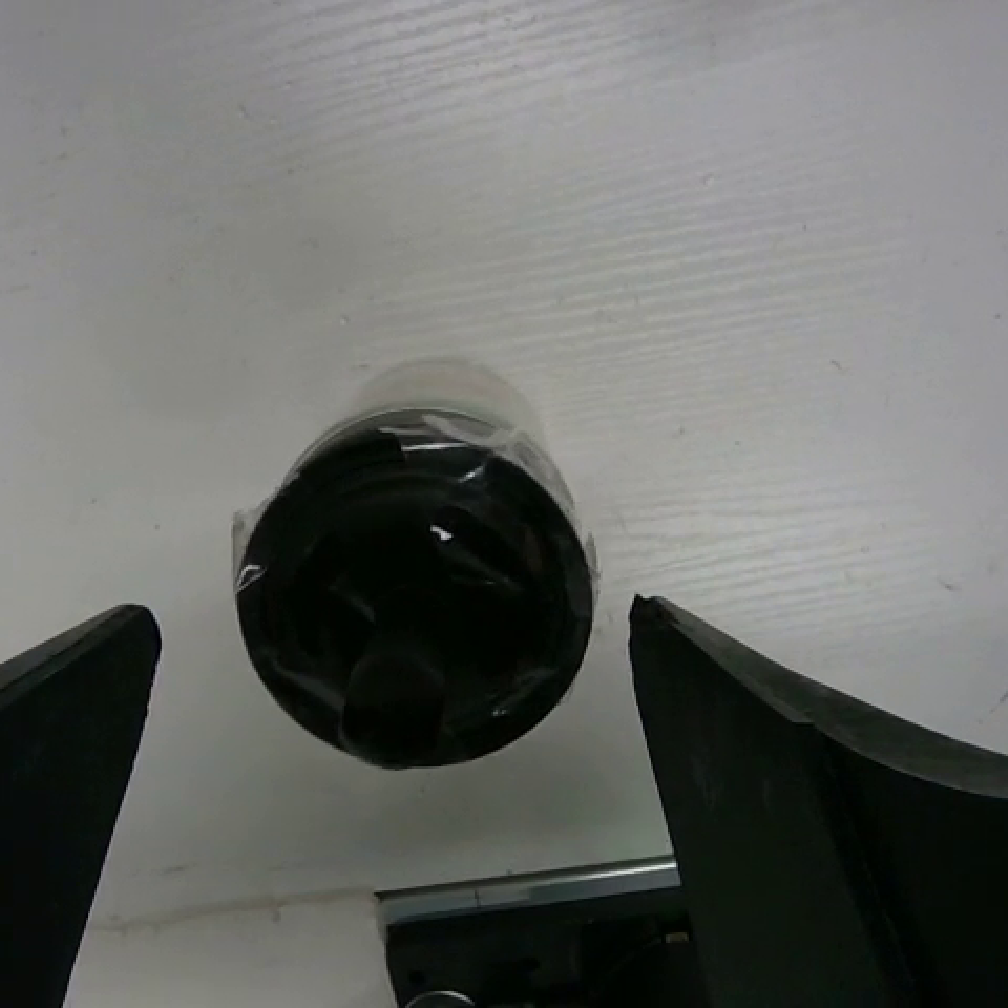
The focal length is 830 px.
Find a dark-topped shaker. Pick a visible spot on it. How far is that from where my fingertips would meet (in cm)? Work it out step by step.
Where the fingertips would meet: at (390, 617), depth ≈ 14.9 cm
Dark-topped shaker: at (416, 591), depth ≈ 13.1 cm
Ahead = object depth − fingertip depth = 13.1 − 14.9 = -1.8 cm
Right of the fingertips ≈ 0.5 cm
Down from the fingertips ≈ -0.6 cm
Distance = √(ahead² + right² + down²) = √((-1.8)² + 0.5² + (-0.6)²) = 2.0 cm
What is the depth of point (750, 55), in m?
0.211
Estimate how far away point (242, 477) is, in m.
0.248
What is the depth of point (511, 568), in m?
0.134
